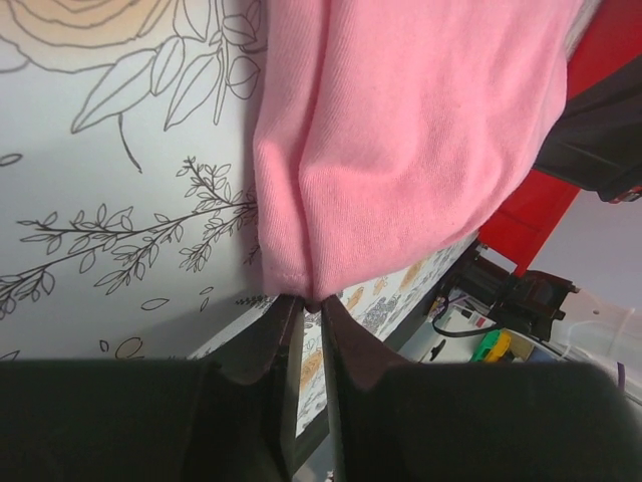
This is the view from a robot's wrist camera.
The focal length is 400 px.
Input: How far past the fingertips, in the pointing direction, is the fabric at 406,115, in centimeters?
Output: 1.5
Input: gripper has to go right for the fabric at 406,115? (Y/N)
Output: Y
